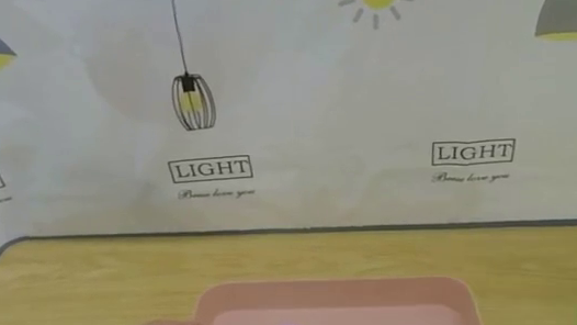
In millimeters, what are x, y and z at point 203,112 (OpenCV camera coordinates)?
(-88, -57, 579)

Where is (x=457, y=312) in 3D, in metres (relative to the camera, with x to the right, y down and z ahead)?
(0.169, 0.167, 0.538)

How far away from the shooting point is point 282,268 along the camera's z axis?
0.625 m

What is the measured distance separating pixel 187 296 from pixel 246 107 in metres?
0.240

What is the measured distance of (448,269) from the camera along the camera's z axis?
598mm

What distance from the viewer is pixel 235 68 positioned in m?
0.559

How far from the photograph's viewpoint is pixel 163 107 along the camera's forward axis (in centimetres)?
58.0

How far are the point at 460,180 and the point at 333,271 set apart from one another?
0.186 meters

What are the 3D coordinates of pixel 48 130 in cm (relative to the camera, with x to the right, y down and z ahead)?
(-25.8, -3.8, 60.6)

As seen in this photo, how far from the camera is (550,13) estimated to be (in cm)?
52.3

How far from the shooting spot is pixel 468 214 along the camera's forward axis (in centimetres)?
64.4

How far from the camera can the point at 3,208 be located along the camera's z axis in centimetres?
67.1

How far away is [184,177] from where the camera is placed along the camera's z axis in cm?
62.7

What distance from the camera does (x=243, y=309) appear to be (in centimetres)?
57.1
